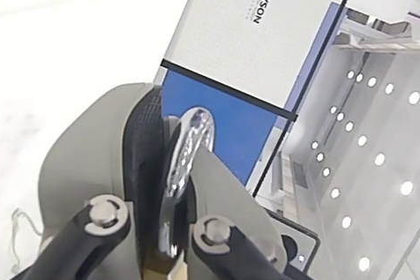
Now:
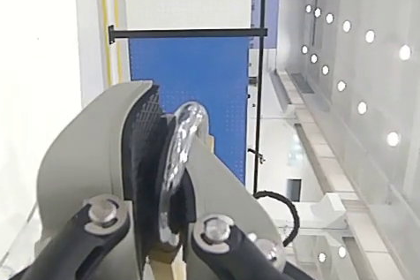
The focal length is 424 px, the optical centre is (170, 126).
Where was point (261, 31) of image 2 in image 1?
[291, 115]
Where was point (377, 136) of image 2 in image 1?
[350, 255]
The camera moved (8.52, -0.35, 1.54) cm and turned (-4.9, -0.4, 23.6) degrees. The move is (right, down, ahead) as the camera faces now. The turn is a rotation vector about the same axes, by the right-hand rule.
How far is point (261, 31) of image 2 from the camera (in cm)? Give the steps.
In image 1: (291, 115)
Lens distortion: small
With the camera's turn undone = (291, 115) rotated by (4.9, 0.4, -23.6) degrees = (273, 31)
Parallax in x = 273 - 261 = 12 px
Pixels from centre = 273 - 170 = 103 px
Depth = (focal length * move right - pixels from centre * move ahead) / parallax = (424 * 8.52 - 103 * 1.54) / 12 = (3612.48 - 158.62) / 12 = 3453.86 / 12 = 287.8 cm
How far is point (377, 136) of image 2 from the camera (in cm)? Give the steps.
In image 1: (350, 255)
Lens distortion: small
With the camera's turn undone = (350, 255) rotated by (4.9, 0.4, -23.6) degrees = (380, 136)
Parallax in x = 380 - 377 = 3 px, too small to triangulate
Estimated depth ≈ 1086.2 cm
